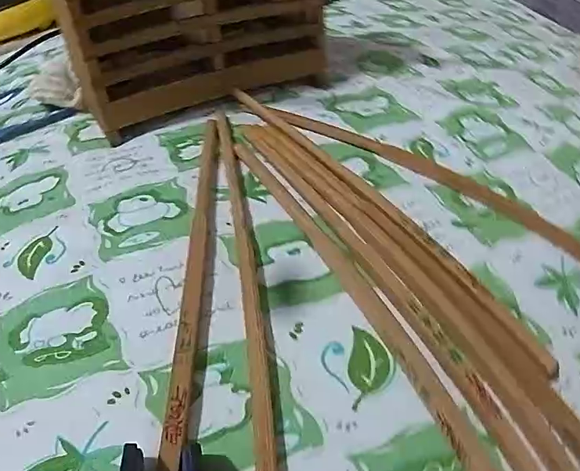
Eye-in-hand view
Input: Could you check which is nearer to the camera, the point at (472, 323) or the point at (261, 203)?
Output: That's the point at (472, 323).
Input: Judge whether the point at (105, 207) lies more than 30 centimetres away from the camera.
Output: nope
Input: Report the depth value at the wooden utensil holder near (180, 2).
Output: 22.1 centimetres, roughly.
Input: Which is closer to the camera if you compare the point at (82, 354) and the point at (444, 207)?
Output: Going with the point at (82, 354).
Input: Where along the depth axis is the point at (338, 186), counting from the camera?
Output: Estimated at 20.6 centimetres.
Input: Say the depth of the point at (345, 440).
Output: Close to 12.3 centimetres.
